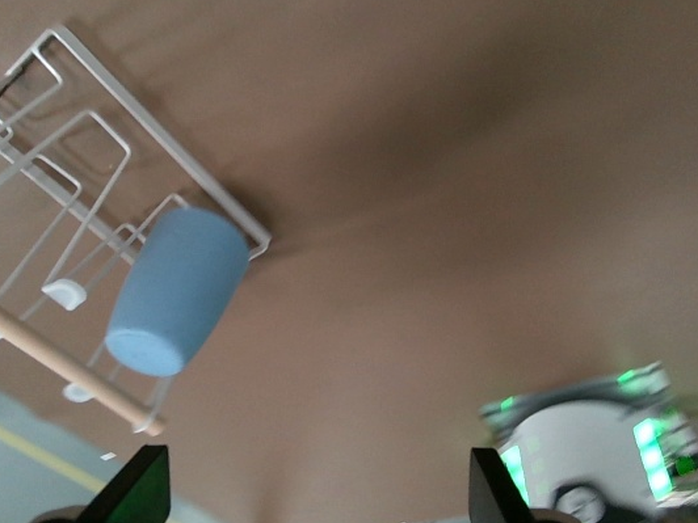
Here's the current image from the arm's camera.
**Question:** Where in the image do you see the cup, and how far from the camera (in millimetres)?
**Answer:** (176, 290), 328 mm

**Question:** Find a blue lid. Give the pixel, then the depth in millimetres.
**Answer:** Blue lid not visible

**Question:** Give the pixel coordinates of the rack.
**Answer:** (89, 180)

